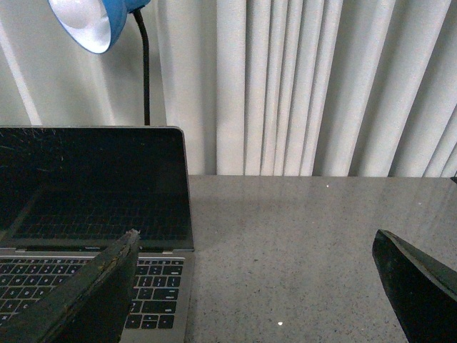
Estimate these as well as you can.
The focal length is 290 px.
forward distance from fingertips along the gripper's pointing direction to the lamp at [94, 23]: 32.0 cm
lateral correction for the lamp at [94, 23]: left
